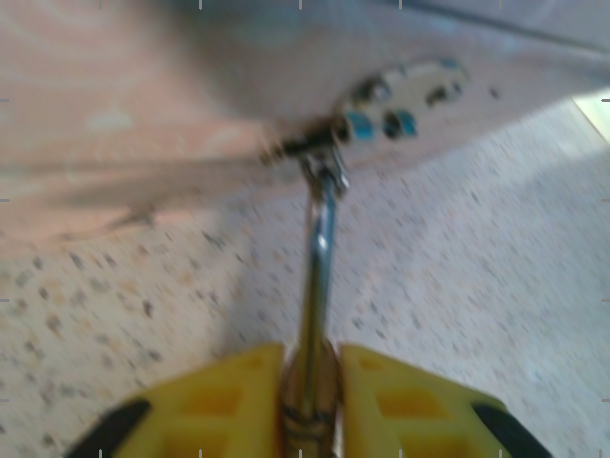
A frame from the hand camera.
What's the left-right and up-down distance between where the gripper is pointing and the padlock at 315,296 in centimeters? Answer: 0.1 centimetres to the right, 3.3 centimetres up
